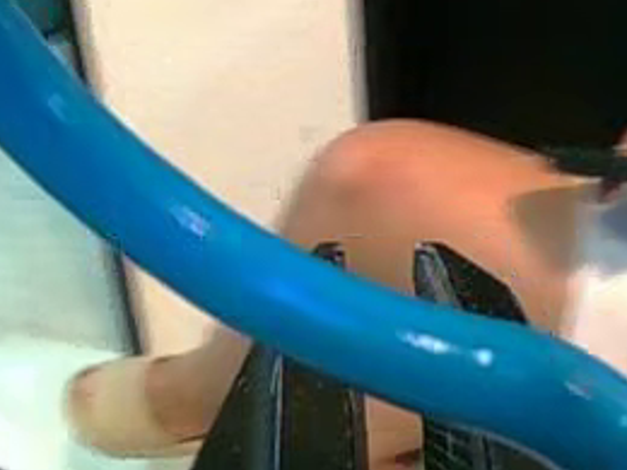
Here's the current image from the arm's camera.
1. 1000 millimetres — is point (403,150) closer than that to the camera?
Yep.
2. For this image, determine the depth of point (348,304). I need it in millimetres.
Approximately 57 millimetres.
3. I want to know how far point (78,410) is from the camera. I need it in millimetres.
Approximately 1045 millimetres.
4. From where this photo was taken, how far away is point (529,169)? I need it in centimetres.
Approximately 60.7 centimetres.
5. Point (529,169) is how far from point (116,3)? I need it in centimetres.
Approximately 58.8 centimetres.
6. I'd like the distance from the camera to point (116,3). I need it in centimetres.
Approximately 103.4 centimetres.
